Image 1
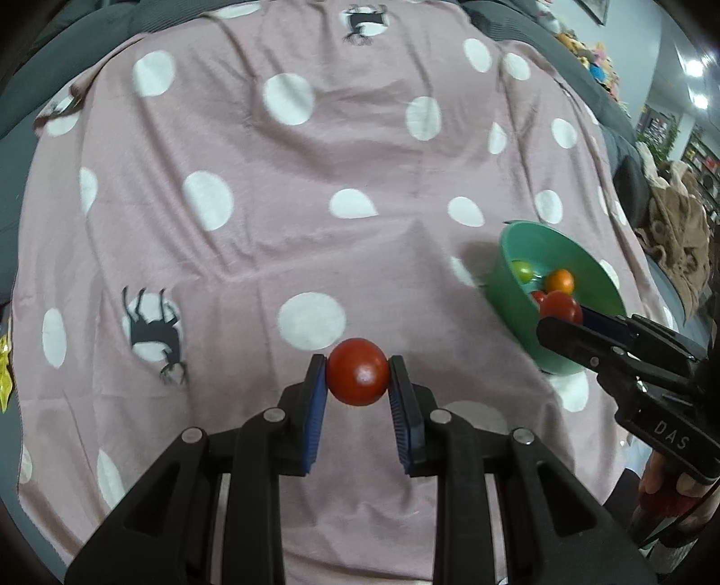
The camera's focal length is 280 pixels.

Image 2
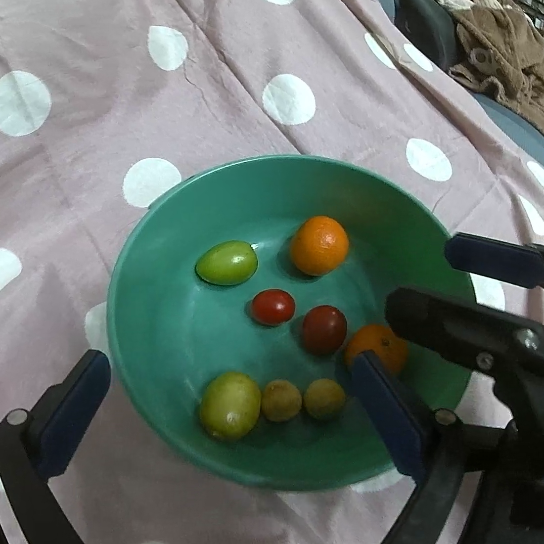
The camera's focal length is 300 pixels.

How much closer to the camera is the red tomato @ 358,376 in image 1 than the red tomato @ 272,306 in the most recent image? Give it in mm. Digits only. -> 100
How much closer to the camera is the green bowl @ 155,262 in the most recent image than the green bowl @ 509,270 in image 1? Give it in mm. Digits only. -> 45
